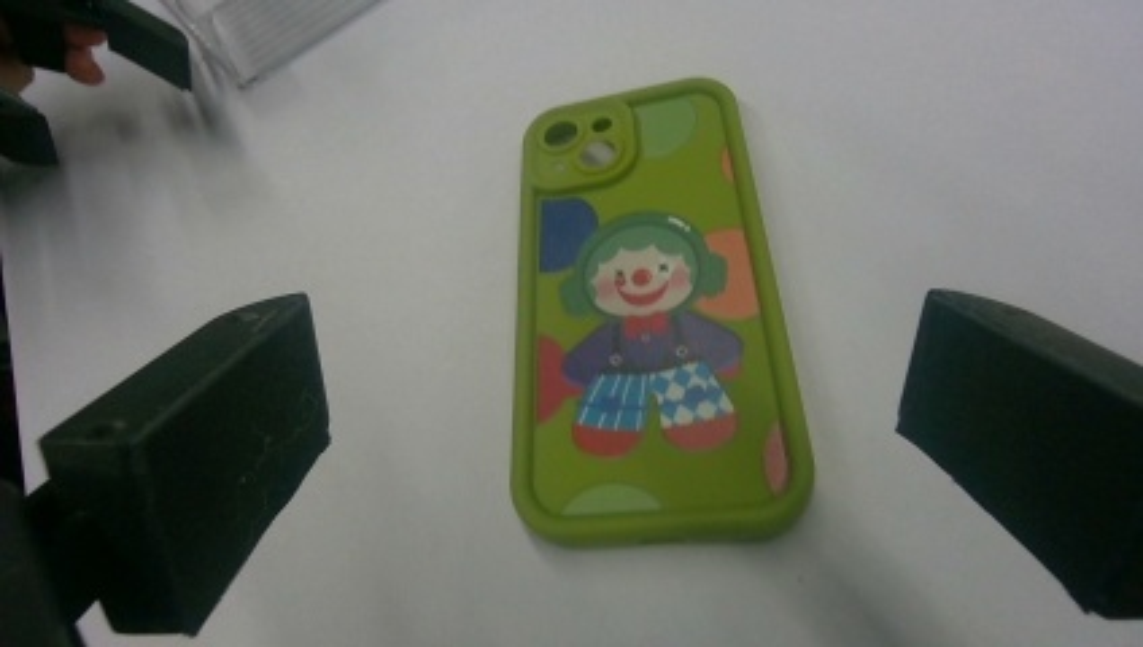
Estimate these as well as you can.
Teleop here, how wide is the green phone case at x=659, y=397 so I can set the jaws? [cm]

7.5

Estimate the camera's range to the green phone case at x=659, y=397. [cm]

15.5

